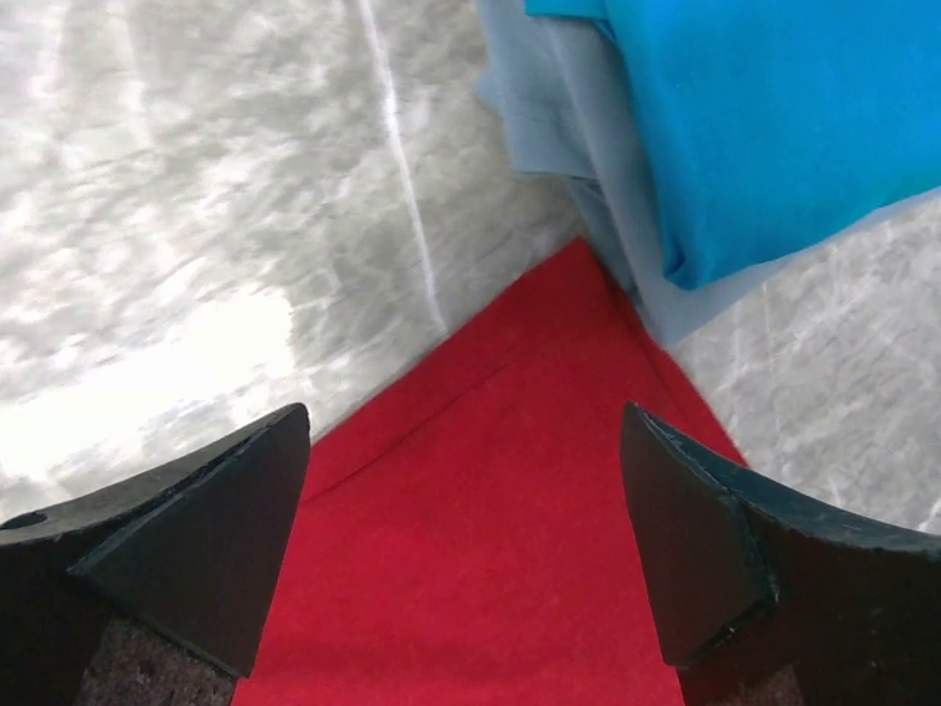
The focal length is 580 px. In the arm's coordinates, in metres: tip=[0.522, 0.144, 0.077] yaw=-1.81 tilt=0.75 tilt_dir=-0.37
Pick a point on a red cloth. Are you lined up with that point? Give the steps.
Red cloth: pixel (462, 569)
Spot straight below the gripper: (450, 379)
Error right in the image: about 0.003 m
Error up in the image: about -0.073 m
Image right, in the arm's axes = (cos(yaw), sin(yaw)) = (cos(-1.81), sin(-1.81)) = (-0.237, -0.972)
Image up, in the arm's axes = (-sin(yaw), cos(yaw)) = (0.972, -0.237)
Move = error right * image right + error up * image up = 0.003 * (-0.237, -0.972) + (-0.073) * (0.972, -0.237) = (-0.072, 0.014) m
Target = tip + move = (0.522, 0.144) + (-0.072, 0.014) = (0.450, 0.158) m
Distance to move = sqrt((-0.072)^2 + 0.014^2) = 0.073 m
Lined up (within 0.02 m)? 0.073 >= 0.02, so no
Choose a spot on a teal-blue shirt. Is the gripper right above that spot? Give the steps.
Teal-blue shirt: pixel (788, 116)
Spot straight below the gripper: (450, 379)
Error right in the image: about 0.085 m
Error up in the image: about 0.078 m
Image right, in the arm's axes = (cos(yaw), sin(yaw)) = (cos(-1.81), sin(-1.81)) = (-0.237, -0.972)
Image up, in the arm's axes = (-sin(yaw), cos(yaw)) = (0.972, -0.237)
Move = error right * image right + error up * image up = 0.085 * (-0.237, -0.972) + 0.078 * (0.972, -0.237) = (0.056, -0.101) m
Target = tip + move = (0.522, 0.144) + (0.056, -0.101) = (0.578, 0.043) m
Distance to move = sqrt(0.056^2 + (-0.101)^2) = 0.115 m
Lined up (within 0.02 m)? 0.115 >= 0.02, so no
